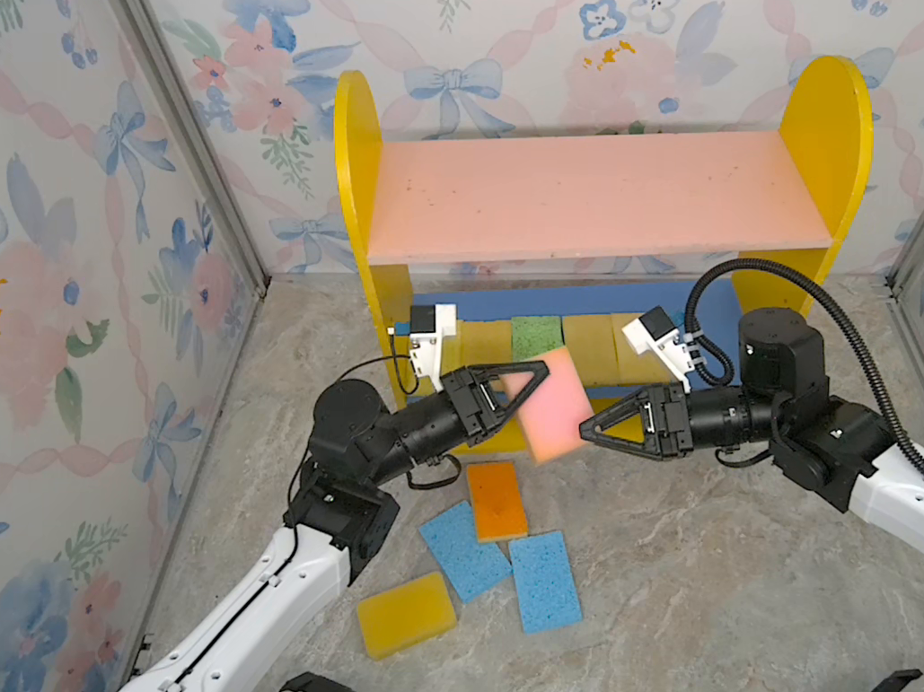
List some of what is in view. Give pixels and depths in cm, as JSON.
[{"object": "thick yellow sponge front", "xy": [397, 618], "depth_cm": 84.2}]
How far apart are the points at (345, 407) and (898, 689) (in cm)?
60.5
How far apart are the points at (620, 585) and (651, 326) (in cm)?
40.4
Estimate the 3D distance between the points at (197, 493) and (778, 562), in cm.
84.9
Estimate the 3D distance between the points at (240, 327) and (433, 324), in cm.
70.9
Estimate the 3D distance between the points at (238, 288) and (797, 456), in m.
1.024
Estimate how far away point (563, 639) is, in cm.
84.0
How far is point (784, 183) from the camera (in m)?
0.769
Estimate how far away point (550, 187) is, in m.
0.759
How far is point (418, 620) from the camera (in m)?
0.842
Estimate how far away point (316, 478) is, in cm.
61.4
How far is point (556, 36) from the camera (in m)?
0.929
